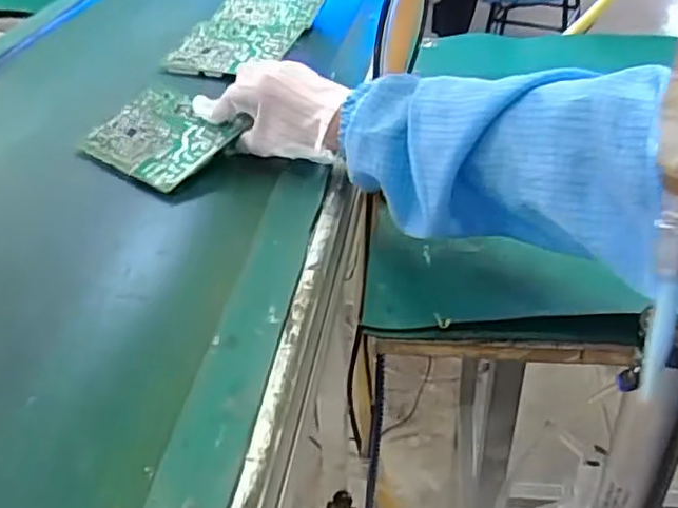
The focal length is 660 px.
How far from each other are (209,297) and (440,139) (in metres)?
0.184

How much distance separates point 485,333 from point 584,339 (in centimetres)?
6.8

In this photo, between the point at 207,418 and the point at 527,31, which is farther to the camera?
the point at 527,31

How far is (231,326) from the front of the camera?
40.3 cm

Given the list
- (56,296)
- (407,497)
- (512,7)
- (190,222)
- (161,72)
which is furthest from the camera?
(512,7)

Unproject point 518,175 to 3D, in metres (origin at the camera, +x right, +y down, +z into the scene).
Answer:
(0.112, -0.049, 0.410)

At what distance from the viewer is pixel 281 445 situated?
0.341 meters

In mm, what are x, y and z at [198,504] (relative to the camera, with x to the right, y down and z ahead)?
(-65, 116, 312)

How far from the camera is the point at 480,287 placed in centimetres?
50.4

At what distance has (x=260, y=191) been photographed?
1.862ft

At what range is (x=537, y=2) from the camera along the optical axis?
8.309 feet

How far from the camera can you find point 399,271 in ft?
1.704

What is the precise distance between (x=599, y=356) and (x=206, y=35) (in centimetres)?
56.9

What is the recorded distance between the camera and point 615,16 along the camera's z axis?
35.42 inches

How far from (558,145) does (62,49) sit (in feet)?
2.220

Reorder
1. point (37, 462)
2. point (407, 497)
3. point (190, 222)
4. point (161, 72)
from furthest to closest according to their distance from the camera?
point (407, 497) > point (161, 72) > point (190, 222) > point (37, 462)

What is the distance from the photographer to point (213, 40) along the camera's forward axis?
2.510 ft

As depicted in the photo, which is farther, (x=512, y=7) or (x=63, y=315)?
(x=512, y=7)

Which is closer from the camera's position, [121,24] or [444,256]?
[444,256]

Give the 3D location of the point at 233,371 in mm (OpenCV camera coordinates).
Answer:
(-59, 66, 375)

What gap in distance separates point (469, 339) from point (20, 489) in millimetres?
282

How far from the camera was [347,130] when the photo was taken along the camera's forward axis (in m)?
0.484

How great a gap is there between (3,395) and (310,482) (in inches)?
36.84
